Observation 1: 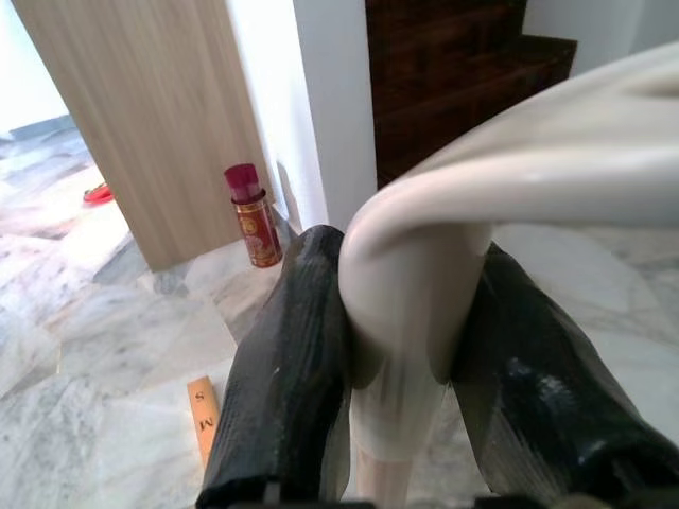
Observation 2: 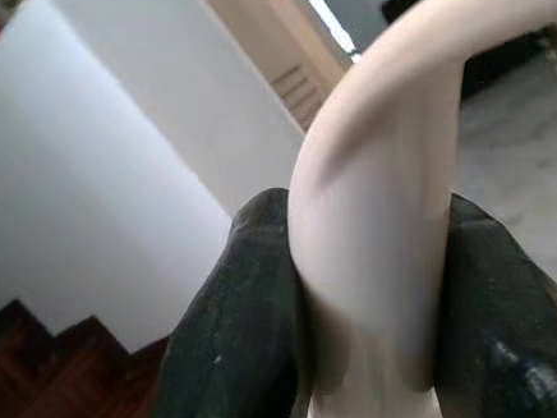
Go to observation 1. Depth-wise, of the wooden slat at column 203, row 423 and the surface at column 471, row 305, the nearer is the surface at column 471, row 305.
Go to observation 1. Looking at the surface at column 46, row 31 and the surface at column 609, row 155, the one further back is the surface at column 46, row 31.
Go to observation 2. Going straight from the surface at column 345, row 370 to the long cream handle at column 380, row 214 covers 1 inch.
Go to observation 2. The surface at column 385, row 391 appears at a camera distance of 3 inches.
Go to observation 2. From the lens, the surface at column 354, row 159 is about 2 inches away.
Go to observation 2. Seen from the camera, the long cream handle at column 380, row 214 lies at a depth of 2 inches.
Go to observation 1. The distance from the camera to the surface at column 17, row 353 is 46 inches.
